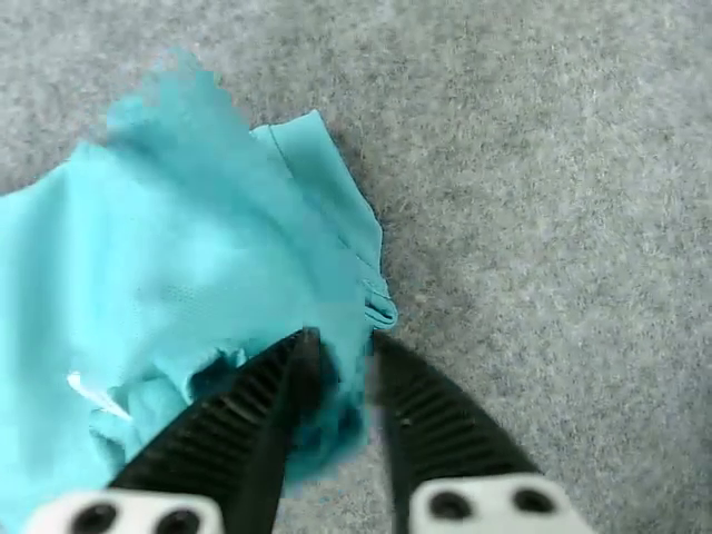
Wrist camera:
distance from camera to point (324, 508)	21.5cm.
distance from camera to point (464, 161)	21.6cm.
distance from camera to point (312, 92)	20.8cm.
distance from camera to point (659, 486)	23.2cm.
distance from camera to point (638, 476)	23.1cm.
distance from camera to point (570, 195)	22.2cm.
